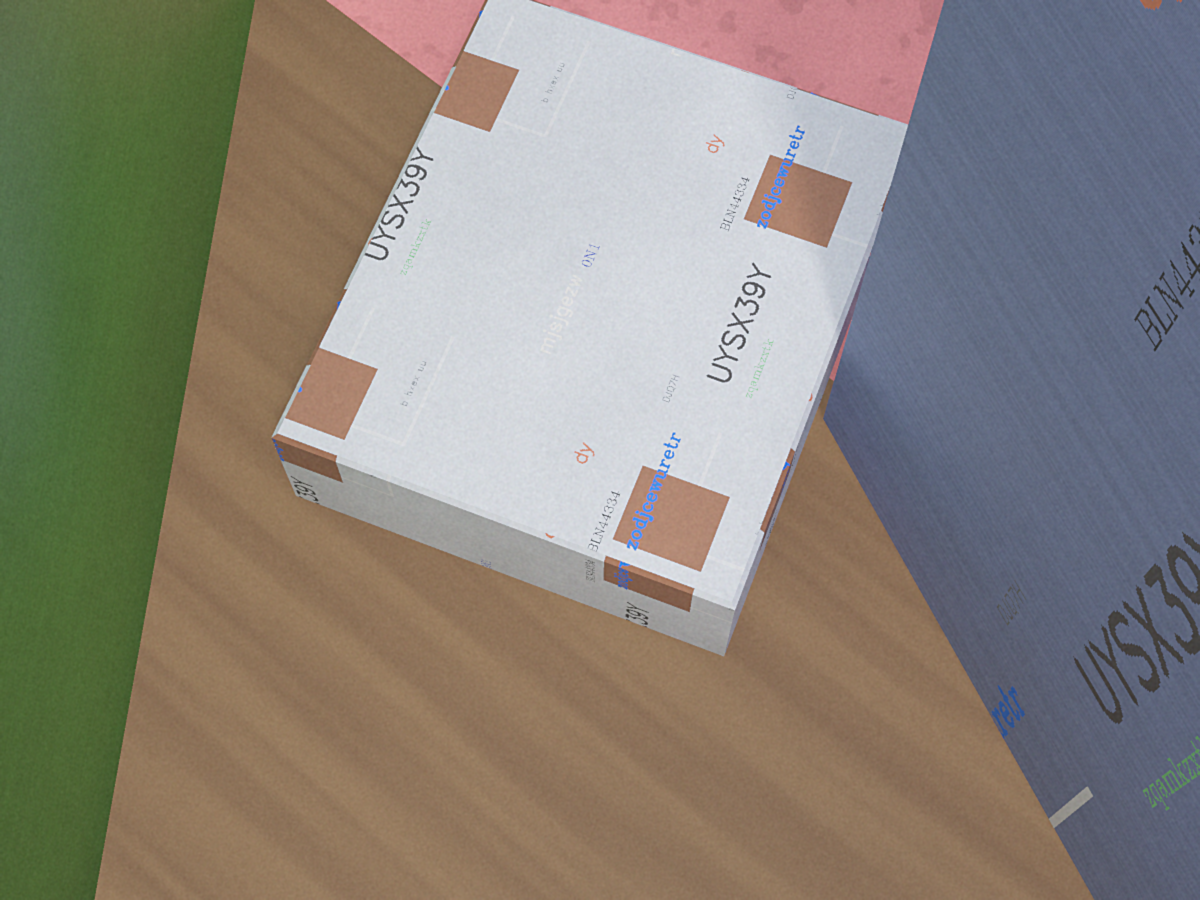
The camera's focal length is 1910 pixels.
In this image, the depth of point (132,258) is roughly 28.7cm.
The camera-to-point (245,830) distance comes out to 29.8cm.
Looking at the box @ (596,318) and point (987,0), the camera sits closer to point (987,0).
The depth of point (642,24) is 35.2cm.
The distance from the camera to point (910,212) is 24.6cm.
